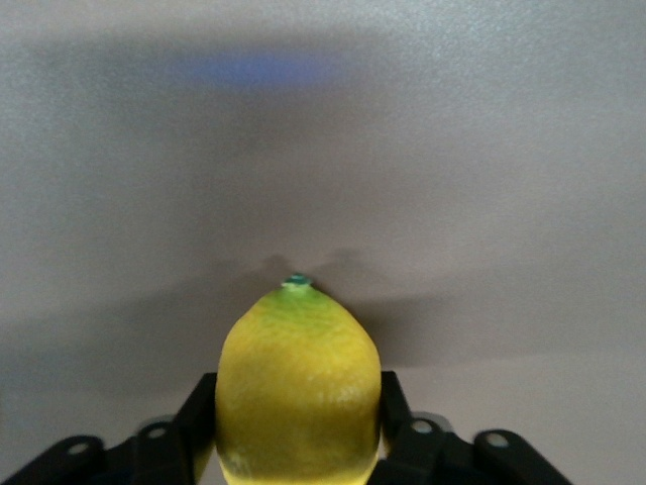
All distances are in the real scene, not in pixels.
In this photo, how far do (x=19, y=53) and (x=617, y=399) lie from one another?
276 mm

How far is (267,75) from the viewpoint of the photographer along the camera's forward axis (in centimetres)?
12.7

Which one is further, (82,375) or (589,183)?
(82,375)

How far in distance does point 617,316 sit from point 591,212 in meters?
0.052

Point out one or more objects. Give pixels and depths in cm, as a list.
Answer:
- lemon [298,388]: 11.9 cm

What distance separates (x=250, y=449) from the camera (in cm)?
11.9

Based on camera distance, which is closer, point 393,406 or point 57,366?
point 393,406

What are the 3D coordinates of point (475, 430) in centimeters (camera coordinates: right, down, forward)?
(7.4, 9.2, 19.0)

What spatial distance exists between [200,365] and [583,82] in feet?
0.602

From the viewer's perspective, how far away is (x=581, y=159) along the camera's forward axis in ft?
0.446

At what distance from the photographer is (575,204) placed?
14.3 cm

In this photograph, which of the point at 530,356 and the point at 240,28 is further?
the point at 530,356

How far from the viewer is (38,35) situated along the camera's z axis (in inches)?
4.82

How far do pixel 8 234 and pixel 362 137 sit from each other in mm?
141

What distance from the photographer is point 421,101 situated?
0.424 feet

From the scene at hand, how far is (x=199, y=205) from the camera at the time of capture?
0.145m

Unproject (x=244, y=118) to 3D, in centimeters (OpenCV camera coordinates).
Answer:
(-2.7, -4.2, 13.2)

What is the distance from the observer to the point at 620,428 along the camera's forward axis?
0.617 ft
